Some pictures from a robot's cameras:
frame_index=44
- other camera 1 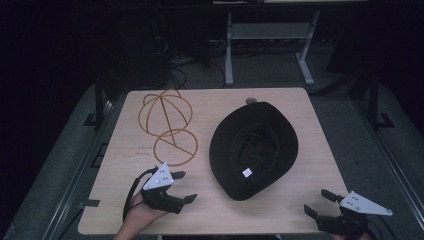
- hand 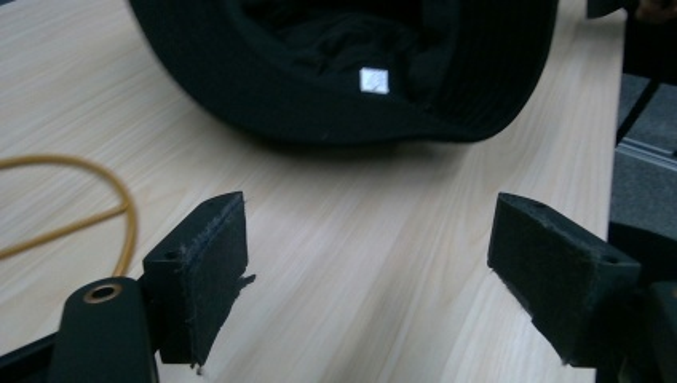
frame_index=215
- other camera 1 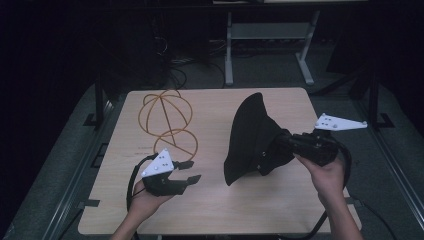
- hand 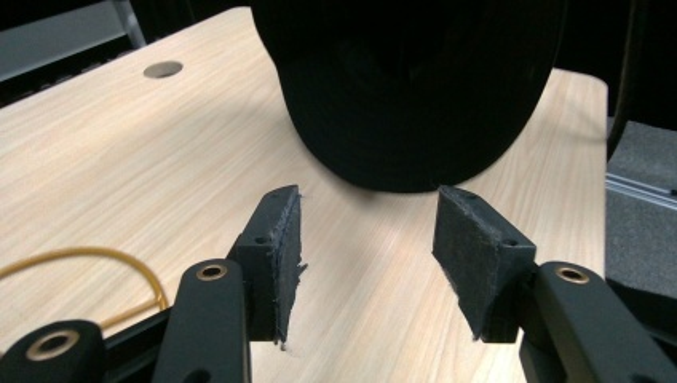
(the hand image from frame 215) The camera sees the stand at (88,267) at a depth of two hundred forty-two millimetres.
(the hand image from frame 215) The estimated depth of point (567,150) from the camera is three hundred forty millimetres.
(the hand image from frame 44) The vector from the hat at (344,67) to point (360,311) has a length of one hundred ninety-five millimetres.
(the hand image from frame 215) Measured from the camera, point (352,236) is two hundred sixty-three millimetres away.
